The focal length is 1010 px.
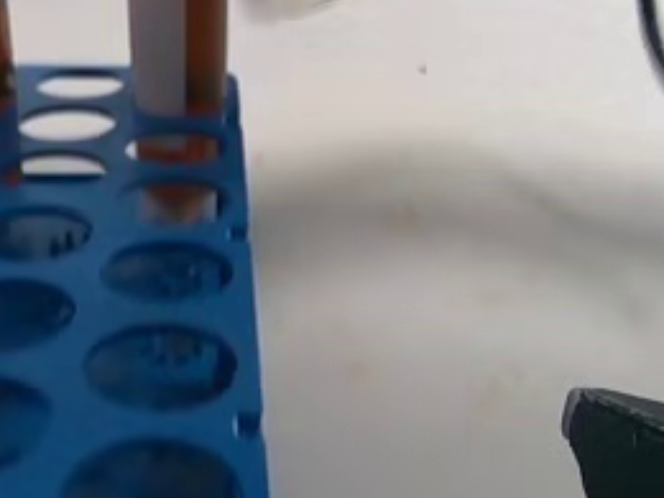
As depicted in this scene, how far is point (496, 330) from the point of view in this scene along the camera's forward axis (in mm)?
280

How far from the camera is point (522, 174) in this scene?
372mm

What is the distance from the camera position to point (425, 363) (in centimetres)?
26.3

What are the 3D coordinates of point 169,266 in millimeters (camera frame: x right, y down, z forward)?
(-36, 4, 222)

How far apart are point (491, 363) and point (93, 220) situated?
0.352 feet

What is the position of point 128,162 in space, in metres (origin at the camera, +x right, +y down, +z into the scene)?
(-0.052, -0.023, 0.259)

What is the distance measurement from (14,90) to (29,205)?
0.248 ft

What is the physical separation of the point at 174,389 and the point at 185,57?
0.13 metres

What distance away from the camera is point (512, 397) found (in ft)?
0.83

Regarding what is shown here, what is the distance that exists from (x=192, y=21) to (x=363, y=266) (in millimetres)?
87

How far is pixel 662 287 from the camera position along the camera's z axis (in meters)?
0.31

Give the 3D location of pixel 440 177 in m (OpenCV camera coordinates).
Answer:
(0.036, -0.024, 0.366)

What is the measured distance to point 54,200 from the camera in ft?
0.77

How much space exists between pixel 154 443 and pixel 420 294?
0.15 meters

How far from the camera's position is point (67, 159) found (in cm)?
27.2

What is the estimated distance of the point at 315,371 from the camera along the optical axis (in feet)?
0.84

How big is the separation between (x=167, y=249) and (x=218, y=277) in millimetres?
14

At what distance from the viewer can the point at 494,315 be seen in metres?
0.29
